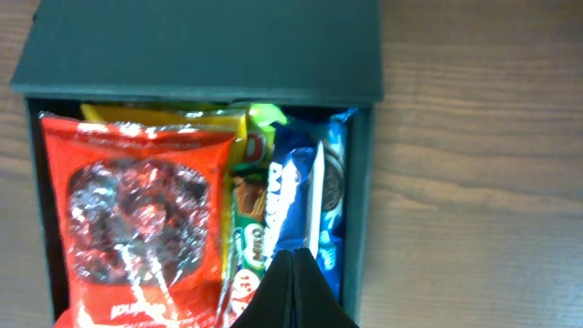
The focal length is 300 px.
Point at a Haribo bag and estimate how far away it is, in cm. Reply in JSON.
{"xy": [137, 173], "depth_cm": 17.3}
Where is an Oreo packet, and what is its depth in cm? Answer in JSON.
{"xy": [296, 167], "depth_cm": 18.3}
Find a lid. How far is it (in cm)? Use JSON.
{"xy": [228, 50], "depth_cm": 15.7}
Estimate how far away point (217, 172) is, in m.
0.181
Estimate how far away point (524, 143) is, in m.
0.226
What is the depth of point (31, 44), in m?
0.166
